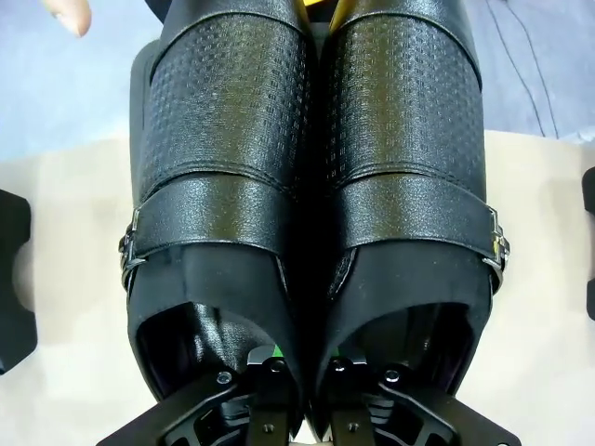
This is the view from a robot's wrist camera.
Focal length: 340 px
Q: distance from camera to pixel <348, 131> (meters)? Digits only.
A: 0.103
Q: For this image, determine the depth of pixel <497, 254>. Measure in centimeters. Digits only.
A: 9.1
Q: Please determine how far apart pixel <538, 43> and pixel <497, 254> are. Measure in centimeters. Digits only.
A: 161.3
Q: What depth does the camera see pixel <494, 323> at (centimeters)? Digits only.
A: 26.8
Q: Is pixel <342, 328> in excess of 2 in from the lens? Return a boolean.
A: true
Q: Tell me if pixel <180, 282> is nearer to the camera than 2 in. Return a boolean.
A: false
